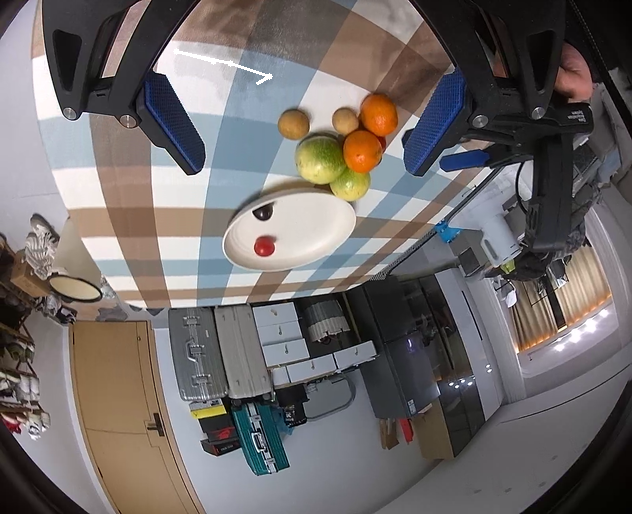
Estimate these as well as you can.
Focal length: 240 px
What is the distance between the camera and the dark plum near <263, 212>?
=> about 28.4 cm
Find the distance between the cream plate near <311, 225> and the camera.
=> about 37.8 cm
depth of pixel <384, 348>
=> about 196.1 cm
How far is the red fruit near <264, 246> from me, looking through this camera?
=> about 36.0 cm
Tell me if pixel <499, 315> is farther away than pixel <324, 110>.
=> yep
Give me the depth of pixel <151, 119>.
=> about 6.3 cm
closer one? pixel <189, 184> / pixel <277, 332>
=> pixel <189, 184>
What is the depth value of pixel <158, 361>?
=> about 166.0 cm
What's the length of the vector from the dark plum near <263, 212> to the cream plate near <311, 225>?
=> about 11.1 cm
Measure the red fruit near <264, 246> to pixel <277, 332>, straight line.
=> about 157.8 cm
